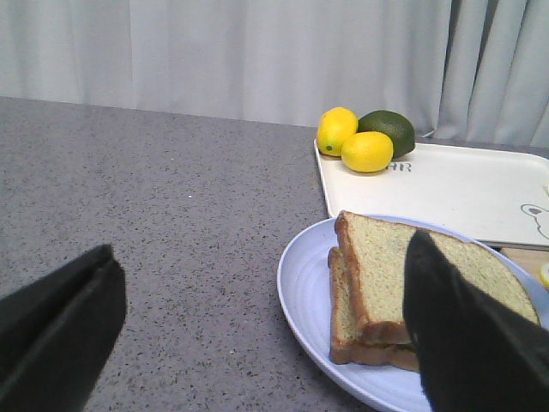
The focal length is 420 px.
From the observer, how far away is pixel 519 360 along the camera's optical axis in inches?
2.60

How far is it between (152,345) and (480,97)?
660 mm

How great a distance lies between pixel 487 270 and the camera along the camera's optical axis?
0.32 m

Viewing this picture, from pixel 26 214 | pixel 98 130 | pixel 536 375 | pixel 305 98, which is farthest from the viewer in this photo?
pixel 305 98

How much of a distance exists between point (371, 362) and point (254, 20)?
21.14 inches

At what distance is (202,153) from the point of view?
598 mm

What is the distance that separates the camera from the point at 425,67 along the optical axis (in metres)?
0.70

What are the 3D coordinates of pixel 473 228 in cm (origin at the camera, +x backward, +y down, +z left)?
(-48.5, 4.8, -22.7)

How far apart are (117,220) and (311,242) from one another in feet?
0.66

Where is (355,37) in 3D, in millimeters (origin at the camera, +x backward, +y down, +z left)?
(-677, -239, -129)

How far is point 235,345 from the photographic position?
30.9 centimetres

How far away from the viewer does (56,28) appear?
2.170 ft

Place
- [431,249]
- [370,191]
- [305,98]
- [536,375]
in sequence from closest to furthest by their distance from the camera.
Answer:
1. [536,375]
2. [431,249]
3. [370,191]
4. [305,98]

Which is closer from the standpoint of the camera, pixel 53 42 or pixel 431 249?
pixel 431 249

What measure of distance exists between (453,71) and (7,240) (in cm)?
66.4

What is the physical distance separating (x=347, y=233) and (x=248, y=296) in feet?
0.33

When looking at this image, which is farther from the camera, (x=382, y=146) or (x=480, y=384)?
(x=382, y=146)

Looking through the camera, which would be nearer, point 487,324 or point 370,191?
point 487,324

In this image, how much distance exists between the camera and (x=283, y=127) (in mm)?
727

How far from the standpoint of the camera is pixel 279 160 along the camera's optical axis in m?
0.60

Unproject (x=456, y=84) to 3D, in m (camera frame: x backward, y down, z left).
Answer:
(-0.704, -0.170, -0.302)

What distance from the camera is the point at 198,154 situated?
1.948ft

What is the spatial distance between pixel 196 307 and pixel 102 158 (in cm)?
30.2
